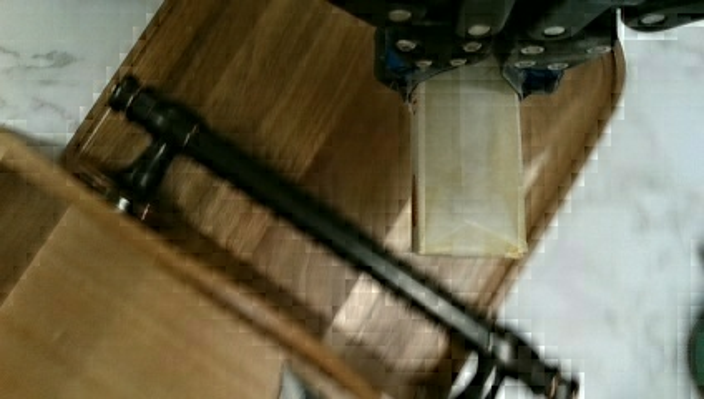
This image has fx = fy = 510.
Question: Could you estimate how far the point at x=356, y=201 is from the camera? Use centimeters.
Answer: 35.5 centimeters.

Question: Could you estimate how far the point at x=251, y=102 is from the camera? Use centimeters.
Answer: 36.4 centimeters.

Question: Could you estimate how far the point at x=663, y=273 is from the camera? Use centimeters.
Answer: 36.6 centimeters.

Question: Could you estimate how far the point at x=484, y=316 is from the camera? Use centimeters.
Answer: 28.8 centimeters.

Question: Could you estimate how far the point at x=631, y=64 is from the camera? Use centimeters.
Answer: 37.8 centimeters.

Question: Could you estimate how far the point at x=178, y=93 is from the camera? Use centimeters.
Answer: 36.6 centimeters.

